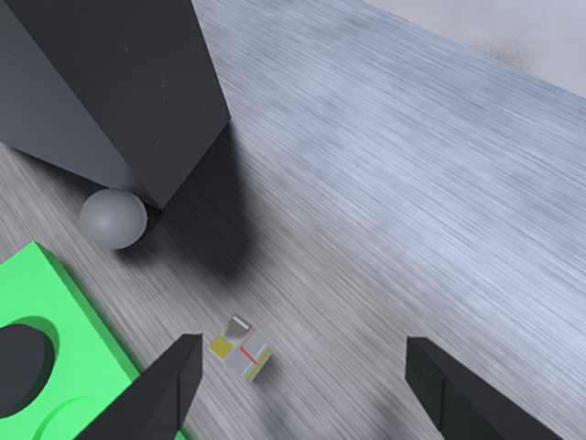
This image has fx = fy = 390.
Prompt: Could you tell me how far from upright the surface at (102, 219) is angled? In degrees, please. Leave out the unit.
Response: 55

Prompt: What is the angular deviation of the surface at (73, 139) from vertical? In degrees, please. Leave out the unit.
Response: 0

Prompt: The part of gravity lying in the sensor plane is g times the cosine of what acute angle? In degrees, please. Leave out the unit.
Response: 58

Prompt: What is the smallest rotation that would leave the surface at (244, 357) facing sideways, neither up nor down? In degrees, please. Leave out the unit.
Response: 0

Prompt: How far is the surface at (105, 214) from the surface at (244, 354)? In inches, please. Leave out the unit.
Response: 4.9

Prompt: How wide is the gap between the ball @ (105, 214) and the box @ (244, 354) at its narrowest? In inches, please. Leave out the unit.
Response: 4.1

